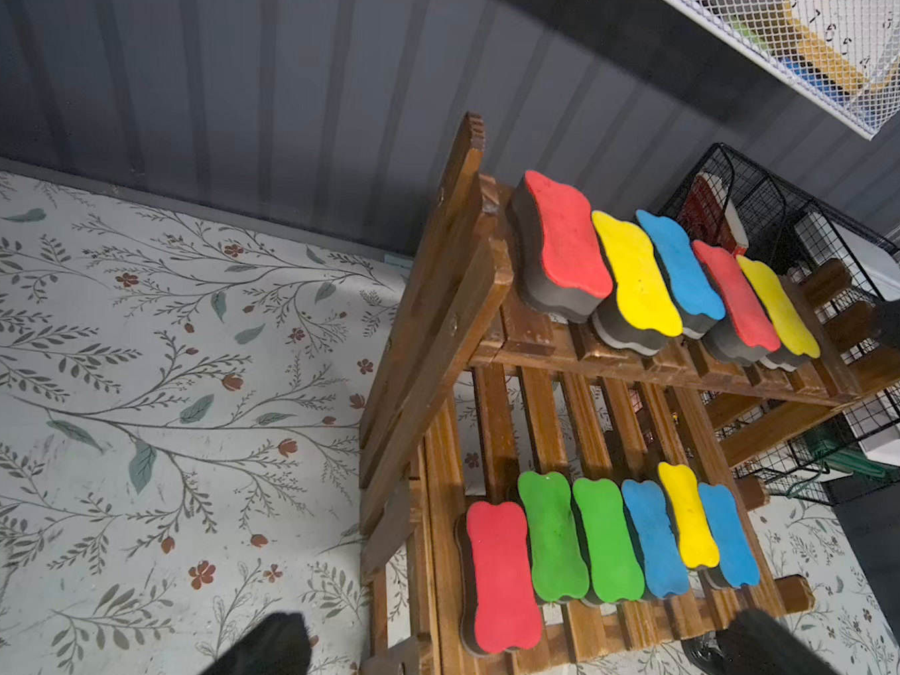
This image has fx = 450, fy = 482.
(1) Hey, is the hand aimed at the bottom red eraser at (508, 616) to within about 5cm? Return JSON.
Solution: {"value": false}
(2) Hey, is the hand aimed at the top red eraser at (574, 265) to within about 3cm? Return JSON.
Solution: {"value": false}
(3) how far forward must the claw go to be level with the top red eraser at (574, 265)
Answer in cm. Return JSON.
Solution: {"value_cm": 12.5}
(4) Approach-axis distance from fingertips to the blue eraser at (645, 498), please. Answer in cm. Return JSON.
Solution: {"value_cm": 17.3}
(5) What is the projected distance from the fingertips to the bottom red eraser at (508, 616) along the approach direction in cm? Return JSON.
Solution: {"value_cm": 8.6}
